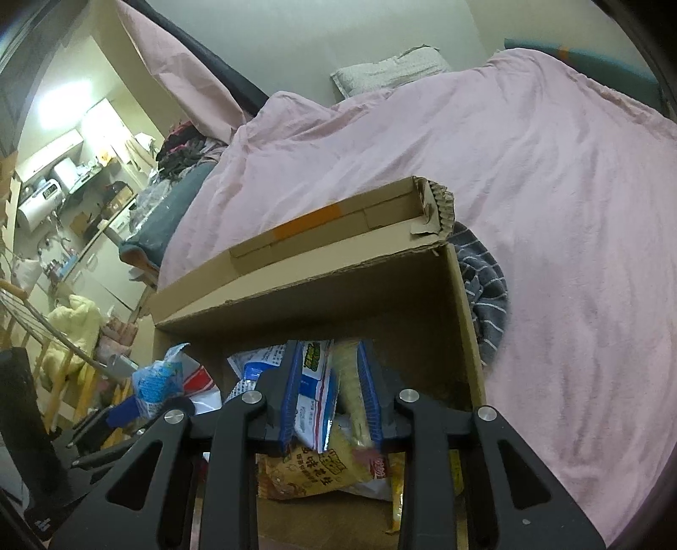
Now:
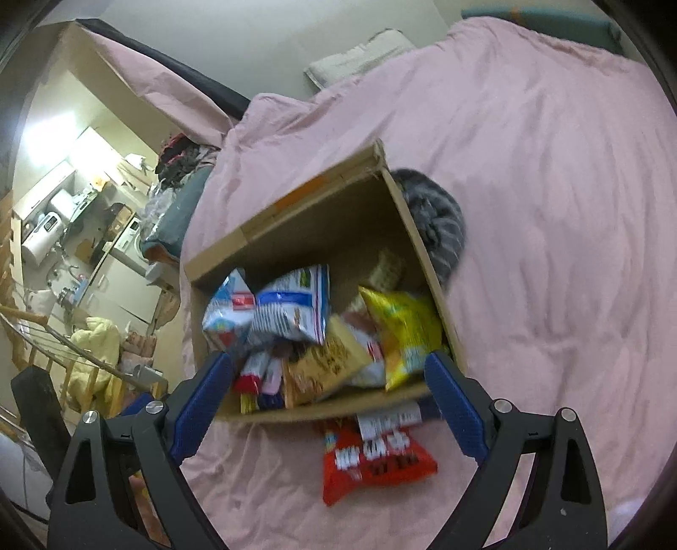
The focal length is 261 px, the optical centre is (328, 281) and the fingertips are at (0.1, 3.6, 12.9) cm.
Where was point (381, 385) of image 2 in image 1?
[377, 498]
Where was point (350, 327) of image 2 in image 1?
[353, 440]
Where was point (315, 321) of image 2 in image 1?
[315, 420]
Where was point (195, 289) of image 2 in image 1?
[160, 333]
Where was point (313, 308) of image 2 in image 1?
[315, 401]
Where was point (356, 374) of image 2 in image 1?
[350, 486]
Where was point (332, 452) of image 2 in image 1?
out of view
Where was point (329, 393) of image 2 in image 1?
[313, 494]
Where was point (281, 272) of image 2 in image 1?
[280, 338]
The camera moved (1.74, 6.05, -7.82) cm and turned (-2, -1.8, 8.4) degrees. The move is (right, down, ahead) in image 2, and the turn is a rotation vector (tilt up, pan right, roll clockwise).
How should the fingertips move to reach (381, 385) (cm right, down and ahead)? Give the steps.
Same point in image 1: (377, 498)
Lens distortion: too large to triangulate
Depth by eye: about 23.9 cm
Right of the camera: about 5.3 cm
Down from the camera: about 10.3 cm
From the fingertips = (right, down, depth) - fingertips = (5.3, 10.3, 23.9) - (0.1, 3.6, 12.9) = (5.2, 6.7, 11.0) cm
Is that point where the fingertips would close? no
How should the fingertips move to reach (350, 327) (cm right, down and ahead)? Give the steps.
Same point in image 1: (353, 440)
Lens distortion: too large to triangulate
Depth by eye: about 24.8 cm
Right of the camera = (x - centre x) * depth / focal length = (350 - 328) * 24.8 / 261 = 2.1 cm
Down from the camera = (y - centre y) * depth / focal length = (327 - 281) * 24.8 / 261 = 4.4 cm
From the fingertips = (right, down, depth) - fingertips = (2.1, 4.4, 24.8) - (0.1, 3.6, 12.9) = (2.0, 0.8, 11.9) cm
Is that point where the fingertips would close? no
